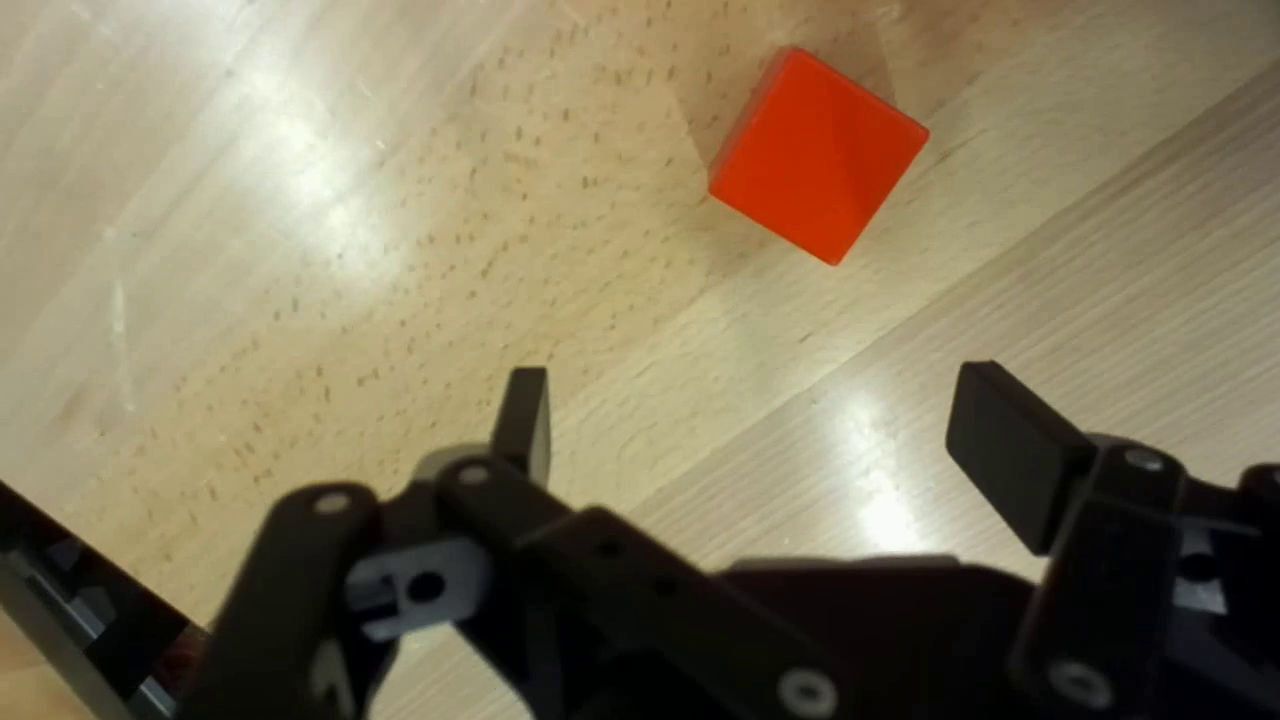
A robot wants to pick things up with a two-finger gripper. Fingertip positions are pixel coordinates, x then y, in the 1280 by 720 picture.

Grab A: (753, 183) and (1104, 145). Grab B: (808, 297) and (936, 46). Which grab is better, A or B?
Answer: B

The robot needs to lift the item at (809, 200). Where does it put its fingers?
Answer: [[703, 86], [897, 206]]

